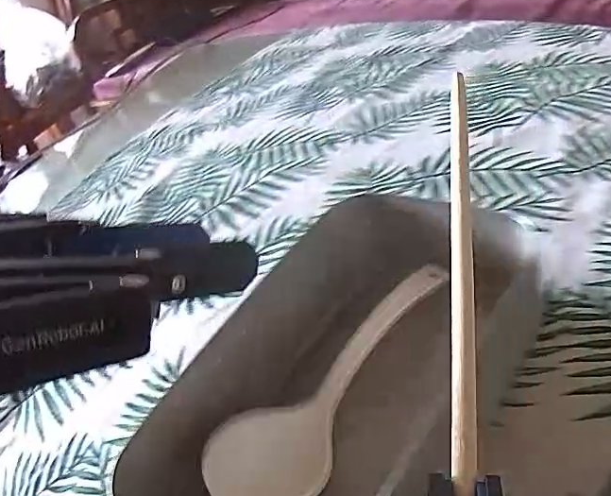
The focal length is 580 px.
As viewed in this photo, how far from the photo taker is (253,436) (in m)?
0.249

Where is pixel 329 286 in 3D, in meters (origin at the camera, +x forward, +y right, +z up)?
(0.324, 0.013, -0.021)

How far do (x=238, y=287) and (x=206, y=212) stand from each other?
0.305 m

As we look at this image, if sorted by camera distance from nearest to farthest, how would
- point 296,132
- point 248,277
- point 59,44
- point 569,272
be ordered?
point 248,277, point 569,272, point 296,132, point 59,44

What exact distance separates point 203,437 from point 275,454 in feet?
0.149

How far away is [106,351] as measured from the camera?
0.405ft

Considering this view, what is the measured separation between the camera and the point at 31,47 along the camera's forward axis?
178.8 centimetres

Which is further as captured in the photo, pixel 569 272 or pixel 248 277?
pixel 569 272

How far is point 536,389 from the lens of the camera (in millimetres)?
247

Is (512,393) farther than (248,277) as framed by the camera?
Yes

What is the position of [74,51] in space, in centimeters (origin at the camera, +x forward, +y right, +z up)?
(173.9, -78.6, 65.4)

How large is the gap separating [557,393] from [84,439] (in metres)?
0.279

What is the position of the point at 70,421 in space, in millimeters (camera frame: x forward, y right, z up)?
(353, -161, -104)

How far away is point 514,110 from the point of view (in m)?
0.463

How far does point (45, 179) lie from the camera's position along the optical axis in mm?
779

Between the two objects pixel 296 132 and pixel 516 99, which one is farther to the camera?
pixel 296 132

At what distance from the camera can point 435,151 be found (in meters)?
0.446

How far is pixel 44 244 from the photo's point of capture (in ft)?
0.640

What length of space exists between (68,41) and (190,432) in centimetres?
173.5

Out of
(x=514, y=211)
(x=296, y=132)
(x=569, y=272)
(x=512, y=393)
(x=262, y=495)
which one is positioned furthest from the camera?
(x=296, y=132)

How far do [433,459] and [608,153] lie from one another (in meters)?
0.287

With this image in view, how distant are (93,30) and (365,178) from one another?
5.191ft

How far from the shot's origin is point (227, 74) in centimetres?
81.0
